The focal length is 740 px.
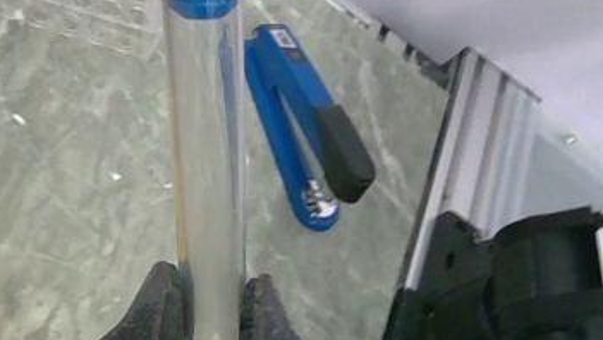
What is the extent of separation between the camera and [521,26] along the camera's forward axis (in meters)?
0.679

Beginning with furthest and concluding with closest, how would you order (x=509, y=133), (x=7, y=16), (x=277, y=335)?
(x=509, y=133) → (x=7, y=16) → (x=277, y=335)

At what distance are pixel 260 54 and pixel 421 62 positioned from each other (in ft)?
0.682

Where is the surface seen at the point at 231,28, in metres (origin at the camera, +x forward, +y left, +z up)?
(0.113, 0.011, 0.021)

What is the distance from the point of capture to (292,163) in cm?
52.6

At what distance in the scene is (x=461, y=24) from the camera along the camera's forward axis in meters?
0.698

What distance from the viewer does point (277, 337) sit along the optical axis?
4.19 inches

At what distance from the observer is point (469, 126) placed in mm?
660

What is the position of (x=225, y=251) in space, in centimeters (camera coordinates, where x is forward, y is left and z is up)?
(12.6, 1.3, -1.4)

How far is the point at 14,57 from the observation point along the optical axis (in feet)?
1.492

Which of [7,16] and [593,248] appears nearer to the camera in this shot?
[593,248]

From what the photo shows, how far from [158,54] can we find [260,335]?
1.421 ft

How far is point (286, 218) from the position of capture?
0.514 meters

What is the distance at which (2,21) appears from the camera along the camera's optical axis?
1.512ft

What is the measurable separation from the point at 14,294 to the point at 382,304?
0.252 metres

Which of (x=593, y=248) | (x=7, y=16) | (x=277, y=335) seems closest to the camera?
(x=277, y=335)

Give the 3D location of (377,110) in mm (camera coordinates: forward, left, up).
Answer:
(611, -60, 48)

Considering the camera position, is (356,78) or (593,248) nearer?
(593,248)

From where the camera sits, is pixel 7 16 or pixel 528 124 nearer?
pixel 7 16

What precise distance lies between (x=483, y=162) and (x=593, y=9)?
15.7 cm

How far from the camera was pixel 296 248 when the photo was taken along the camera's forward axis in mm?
507

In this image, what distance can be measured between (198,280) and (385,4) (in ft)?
1.956

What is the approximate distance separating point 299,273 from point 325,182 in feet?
0.209
